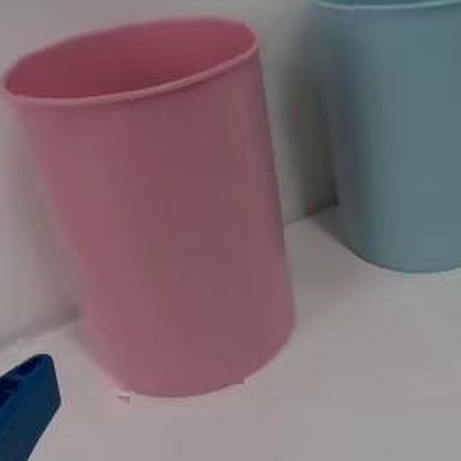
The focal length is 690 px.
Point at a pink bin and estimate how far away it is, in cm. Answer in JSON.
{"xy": [160, 181], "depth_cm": 39.7}
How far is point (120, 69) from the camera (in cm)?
50.7
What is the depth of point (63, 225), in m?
0.43
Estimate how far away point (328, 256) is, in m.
0.61
